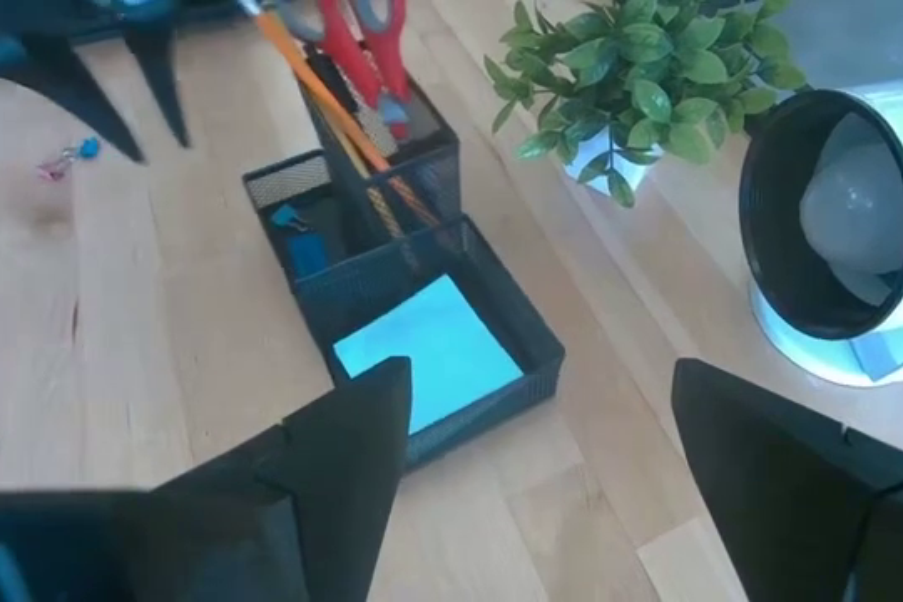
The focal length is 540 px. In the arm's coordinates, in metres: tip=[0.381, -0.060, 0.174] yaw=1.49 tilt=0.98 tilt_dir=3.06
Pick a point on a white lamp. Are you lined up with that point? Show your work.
White lamp: at (887, 183)
Going straight down, the gripper lands at: (519, 560)
Offset right in the image ≈ 0.154 m
Offset up in the image ≈ 0.124 m
Image right, in the arm's axes = (cos(yaw), sin(yaw)) = (cos(1.49), sin(1.49)) = (0.081, 0.997)
Image up, in the arm's axes = (-sin(yaw), cos(yaw)) = (-0.997, 0.081)
Move = offset right × image right + offset up × image up = 0.154 × (0.081, 0.997) + 0.124 × (-0.997, 0.081) = (-0.111, 0.164) m
Target = tip + move = (0.381, -0.060) + (-0.111, 0.164) = (0.270, 0.104) m
Length of the move = √((-0.111)² + 0.164²) = 0.198 m
Lined up (within 0.02 m)? 0.198 ≥ 0.02, so no
